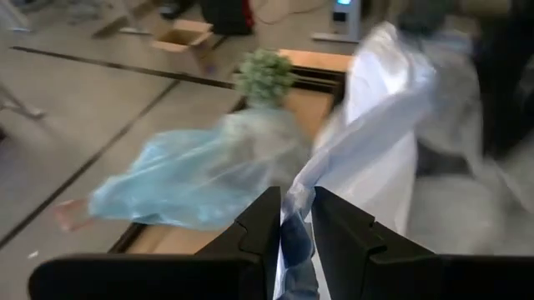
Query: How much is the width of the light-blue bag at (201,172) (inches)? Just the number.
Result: 8.0
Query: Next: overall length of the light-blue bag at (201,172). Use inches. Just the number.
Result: 16.0
